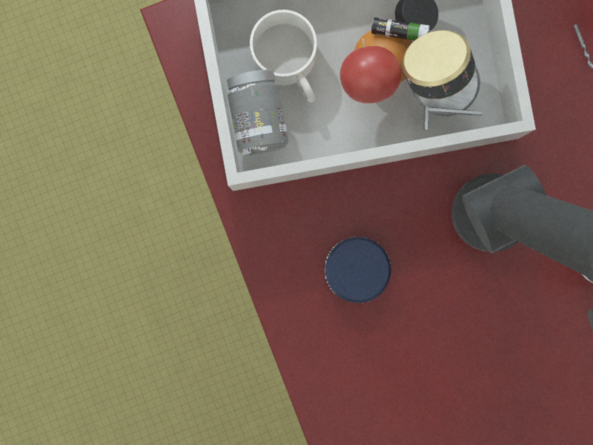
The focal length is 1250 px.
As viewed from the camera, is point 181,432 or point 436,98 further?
point 181,432

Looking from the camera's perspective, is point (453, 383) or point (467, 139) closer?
point (467, 139)

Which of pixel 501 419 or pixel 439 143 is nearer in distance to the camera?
pixel 439 143

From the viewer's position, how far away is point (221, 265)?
253.2cm

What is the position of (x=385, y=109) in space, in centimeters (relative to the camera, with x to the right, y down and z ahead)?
(11.6, -14.8, 163.4)

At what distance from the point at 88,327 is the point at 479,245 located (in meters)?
1.16

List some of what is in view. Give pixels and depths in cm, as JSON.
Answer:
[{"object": "can", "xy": [358, 269], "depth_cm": 159.6}, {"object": "jar", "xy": [256, 113], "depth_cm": 150.6}]

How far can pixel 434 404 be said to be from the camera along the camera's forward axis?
1.63 metres

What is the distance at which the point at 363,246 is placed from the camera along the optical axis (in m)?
1.60

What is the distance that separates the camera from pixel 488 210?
1453 millimetres

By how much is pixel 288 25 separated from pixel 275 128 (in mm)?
189

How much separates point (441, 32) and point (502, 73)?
119mm

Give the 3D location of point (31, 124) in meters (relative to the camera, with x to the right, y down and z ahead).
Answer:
(-0.540, -0.200, 2.541)

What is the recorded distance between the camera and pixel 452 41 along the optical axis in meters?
1.51

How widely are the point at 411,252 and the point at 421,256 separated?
1.4 centimetres

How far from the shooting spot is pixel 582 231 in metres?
1.11

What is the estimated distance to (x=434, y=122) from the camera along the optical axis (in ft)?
5.36

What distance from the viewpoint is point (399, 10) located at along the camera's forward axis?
1565 mm
